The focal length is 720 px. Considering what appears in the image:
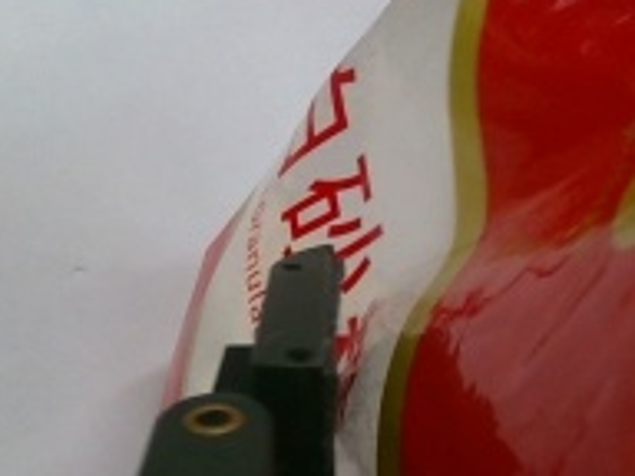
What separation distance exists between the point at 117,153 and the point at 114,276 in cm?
4.6

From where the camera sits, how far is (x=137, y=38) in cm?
27.3

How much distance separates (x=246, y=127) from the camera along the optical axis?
0.267m

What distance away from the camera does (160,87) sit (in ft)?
0.867

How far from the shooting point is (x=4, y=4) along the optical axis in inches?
10.30

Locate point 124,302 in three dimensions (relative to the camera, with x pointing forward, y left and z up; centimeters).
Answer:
(21.6, 5.8, -2.0)

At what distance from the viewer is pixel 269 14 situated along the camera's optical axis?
0.998 ft

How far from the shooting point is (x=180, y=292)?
0.223m

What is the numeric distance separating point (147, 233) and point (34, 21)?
0.305 ft

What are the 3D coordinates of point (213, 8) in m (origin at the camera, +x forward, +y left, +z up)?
(0.295, 0.041, 0.091)

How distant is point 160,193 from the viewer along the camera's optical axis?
240mm

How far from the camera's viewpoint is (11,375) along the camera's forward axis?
19.4cm

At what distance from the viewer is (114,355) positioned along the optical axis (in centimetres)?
20.6

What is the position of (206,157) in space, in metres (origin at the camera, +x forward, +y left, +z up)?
(0.255, 0.038, 0.028)
